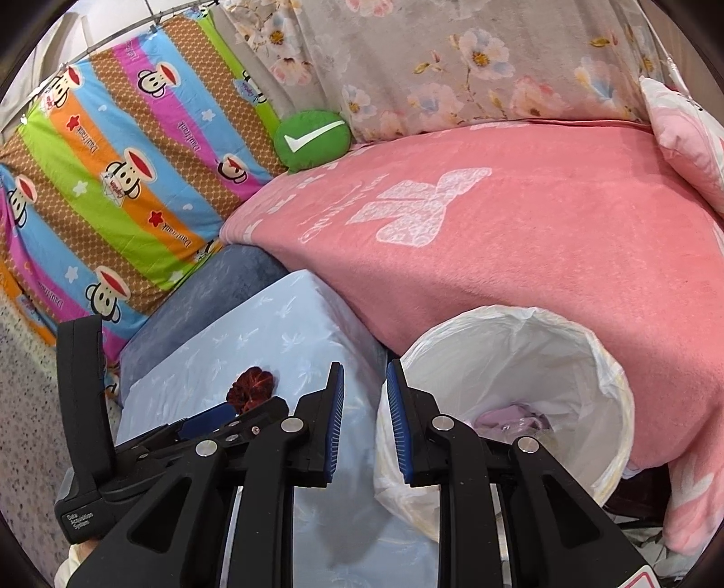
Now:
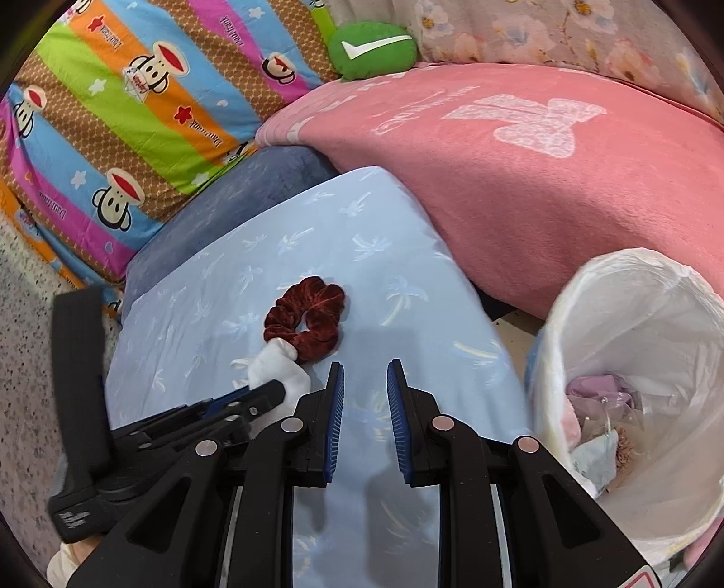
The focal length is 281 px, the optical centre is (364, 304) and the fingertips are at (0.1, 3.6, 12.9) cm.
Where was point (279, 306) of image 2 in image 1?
[234, 387]
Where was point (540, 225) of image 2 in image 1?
[415, 303]
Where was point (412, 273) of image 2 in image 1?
[314, 358]
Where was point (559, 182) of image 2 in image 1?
[417, 269]
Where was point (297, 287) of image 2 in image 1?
[245, 374]
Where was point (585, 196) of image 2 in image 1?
[436, 276]
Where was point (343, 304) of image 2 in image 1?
[273, 383]
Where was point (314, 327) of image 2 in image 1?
[253, 399]
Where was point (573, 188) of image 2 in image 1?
[427, 272]
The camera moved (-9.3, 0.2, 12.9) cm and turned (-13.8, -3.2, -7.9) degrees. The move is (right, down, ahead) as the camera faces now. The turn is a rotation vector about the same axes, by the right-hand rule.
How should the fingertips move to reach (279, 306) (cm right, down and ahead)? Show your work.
In image 1: (234, 387)
Lens distortion: too large to triangulate
Estimated depth: about 24.7 cm
Right of the camera = (x - centre x) * depth / focal length = (279 - 364) * 24.7 / 281 = -7.5 cm
Down from the camera = (y - centre y) * depth / focal length = (306 - 304) * 24.7 / 281 = 0.2 cm
Offset = (right, down, depth) - fingertips = (-7.5, 0.2, 24.7) - (0.1, 3.6, 12.9) = (-7.6, -3.4, 11.8) cm
If I closed now, would that point be between the fingertips? no
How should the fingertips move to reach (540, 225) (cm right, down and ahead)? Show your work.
In image 1: (415, 303)
Lens distortion: too large to triangulate
Estimated depth: about 25.7 cm
Right of the camera: about 19.4 cm
Down from the camera: about -8.7 cm
Offset = (right, down, depth) - fingertips = (19.4, -8.7, 25.7) - (0.1, 3.6, 12.9) = (19.3, -12.3, 12.8) cm
If I closed now, would that point be between the fingertips? no
